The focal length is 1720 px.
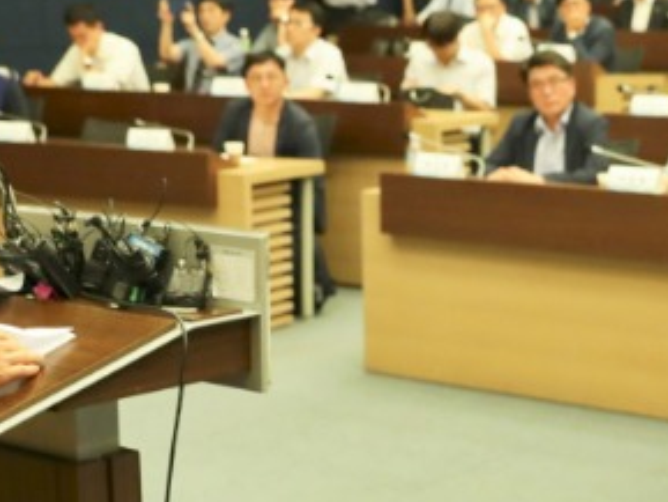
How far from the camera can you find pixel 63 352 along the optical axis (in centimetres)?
186

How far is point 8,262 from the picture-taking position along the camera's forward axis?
2215 millimetres

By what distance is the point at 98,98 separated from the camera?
311 inches

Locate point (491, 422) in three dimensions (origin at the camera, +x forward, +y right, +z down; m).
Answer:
(4.97, 0.45, 0.50)

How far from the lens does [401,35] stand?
1106 cm

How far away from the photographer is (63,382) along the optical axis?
69.1 inches

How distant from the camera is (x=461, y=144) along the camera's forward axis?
7.27 m

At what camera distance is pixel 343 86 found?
7.58 meters

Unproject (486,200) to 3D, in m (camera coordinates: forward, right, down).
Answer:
(5.27, 0.47, -0.16)

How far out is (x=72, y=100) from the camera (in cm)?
803

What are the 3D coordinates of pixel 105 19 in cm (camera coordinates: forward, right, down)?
(1079, -136, -140)

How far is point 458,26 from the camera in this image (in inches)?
308
